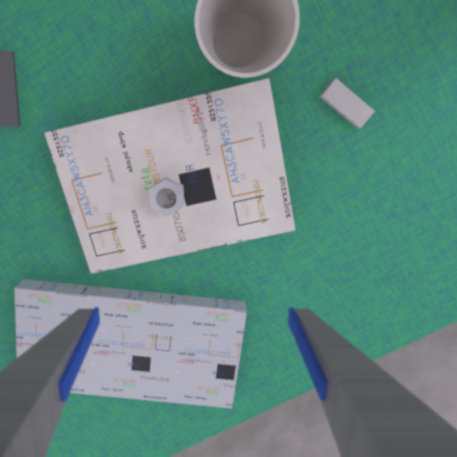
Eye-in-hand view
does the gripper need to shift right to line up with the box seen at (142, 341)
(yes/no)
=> no
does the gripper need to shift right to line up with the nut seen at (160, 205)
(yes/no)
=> no
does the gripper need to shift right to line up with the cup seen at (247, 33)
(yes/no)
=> yes
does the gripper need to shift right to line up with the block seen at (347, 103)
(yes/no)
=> yes
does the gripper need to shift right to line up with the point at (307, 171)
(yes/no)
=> yes
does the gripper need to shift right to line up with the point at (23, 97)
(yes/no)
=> no
